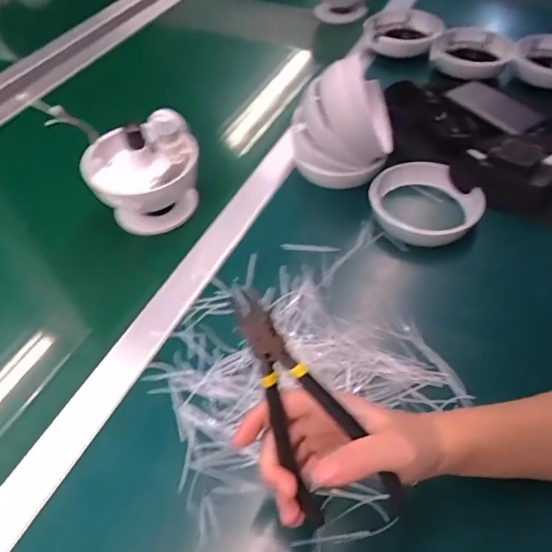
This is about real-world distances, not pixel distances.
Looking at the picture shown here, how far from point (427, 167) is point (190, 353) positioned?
0.348m

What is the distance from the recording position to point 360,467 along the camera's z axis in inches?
9.82

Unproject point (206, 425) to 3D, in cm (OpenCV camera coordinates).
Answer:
(-5.7, 12.4, 39.8)

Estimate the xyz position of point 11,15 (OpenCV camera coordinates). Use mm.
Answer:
(-763, -751, 1387)

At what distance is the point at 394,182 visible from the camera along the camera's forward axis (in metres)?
0.589

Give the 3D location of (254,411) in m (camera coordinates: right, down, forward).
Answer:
(-0.013, 0.082, 0.290)

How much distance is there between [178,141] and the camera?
0.533 meters

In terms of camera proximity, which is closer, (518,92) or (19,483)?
(19,483)

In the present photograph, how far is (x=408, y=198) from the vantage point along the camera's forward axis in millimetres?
584

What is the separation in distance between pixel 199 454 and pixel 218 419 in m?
0.032

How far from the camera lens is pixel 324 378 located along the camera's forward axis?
1.386 ft

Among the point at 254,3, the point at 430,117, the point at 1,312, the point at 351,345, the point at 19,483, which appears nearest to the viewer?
the point at 351,345

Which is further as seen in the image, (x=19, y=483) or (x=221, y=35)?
(x=221, y=35)

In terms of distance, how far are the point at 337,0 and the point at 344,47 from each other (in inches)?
4.93

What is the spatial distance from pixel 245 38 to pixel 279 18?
7.0cm

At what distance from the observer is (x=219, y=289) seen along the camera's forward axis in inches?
19.46

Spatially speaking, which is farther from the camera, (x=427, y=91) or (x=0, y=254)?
(x=0, y=254)

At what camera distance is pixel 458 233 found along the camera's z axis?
1.653ft

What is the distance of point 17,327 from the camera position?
102.5 centimetres

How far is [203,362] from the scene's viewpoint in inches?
17.26

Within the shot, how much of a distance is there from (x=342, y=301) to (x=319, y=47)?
55.9 cm

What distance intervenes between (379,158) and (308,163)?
0.275 feet

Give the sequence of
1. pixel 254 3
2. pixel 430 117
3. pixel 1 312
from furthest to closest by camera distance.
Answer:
pixel 1 312 > pixel 254 3 > pixel 430 117
